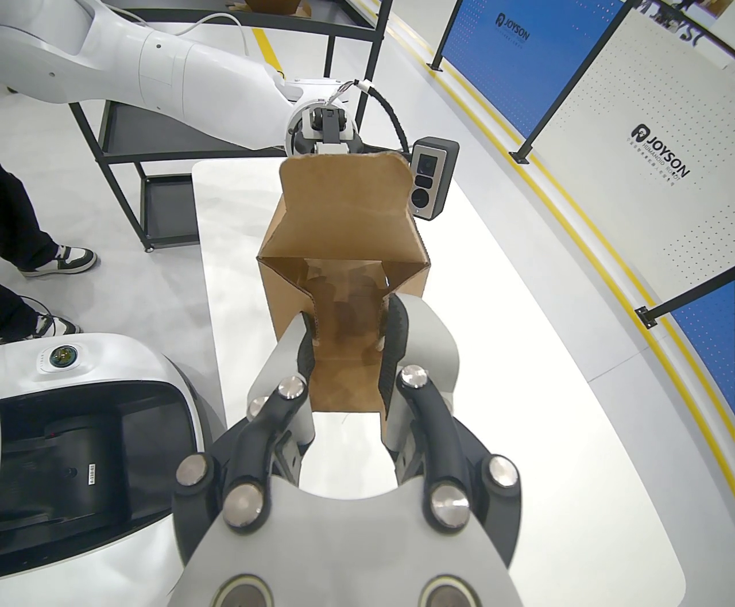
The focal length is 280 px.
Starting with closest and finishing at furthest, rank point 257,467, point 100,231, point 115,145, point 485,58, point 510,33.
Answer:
point 257,467 < point 115,145 < point 100,231 < point 510,33 < point 485,58

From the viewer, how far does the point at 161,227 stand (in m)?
0.914

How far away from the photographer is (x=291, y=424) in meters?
0.077

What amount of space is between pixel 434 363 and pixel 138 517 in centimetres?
70.3

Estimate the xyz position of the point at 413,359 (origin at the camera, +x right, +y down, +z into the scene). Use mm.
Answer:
(16, 19, 92)

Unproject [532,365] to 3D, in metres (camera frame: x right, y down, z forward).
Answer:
(0.295, 0.110, 0.482)

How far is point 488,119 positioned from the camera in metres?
1.789

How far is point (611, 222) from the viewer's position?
144.5 centimetres

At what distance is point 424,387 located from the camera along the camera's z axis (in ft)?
0.268

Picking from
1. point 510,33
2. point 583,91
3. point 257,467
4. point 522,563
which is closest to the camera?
point 257,467

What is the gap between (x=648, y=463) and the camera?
40.30 inches

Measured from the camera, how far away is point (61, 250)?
0.786m

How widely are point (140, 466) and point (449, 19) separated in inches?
111.93

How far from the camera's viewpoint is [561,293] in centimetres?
131.1

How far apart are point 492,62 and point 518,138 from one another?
0.512m

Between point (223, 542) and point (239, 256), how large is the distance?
44.6 cm

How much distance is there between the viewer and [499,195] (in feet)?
5.053

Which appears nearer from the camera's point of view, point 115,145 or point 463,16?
point 115,145

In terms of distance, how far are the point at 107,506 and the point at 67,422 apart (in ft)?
0.585

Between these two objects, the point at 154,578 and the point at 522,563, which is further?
the point at 154,578

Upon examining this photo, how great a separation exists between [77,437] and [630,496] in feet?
3.200

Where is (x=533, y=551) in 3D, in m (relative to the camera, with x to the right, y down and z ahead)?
(0.221, 0.321, 0.344)

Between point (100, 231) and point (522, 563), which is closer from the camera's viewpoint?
point (522, 563)
